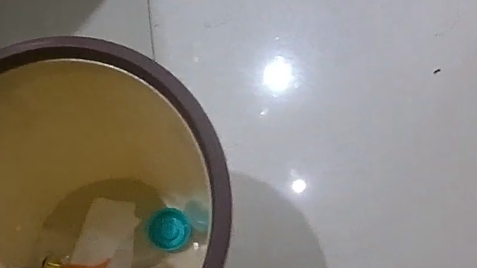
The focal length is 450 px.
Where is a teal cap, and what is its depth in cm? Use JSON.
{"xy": [167, 226], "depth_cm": 51.0}
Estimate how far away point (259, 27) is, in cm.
60.1
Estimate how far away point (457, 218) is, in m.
0.490
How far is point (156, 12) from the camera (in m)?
0.622
